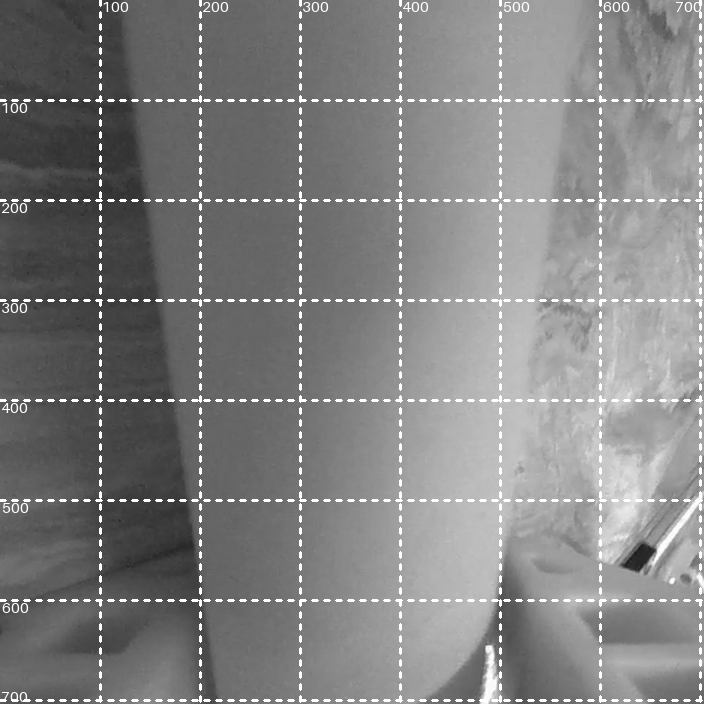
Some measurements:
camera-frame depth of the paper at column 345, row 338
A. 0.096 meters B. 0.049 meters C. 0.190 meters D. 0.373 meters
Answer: B
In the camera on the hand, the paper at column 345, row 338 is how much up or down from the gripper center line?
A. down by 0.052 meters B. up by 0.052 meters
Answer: B
